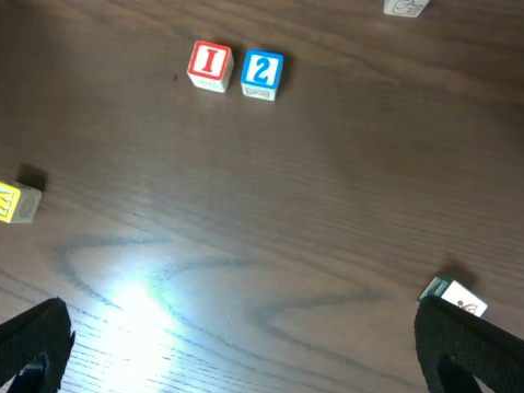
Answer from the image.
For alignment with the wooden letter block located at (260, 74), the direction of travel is right.
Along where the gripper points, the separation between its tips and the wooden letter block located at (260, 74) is 22.9cm.
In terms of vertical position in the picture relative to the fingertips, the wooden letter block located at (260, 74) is further up.
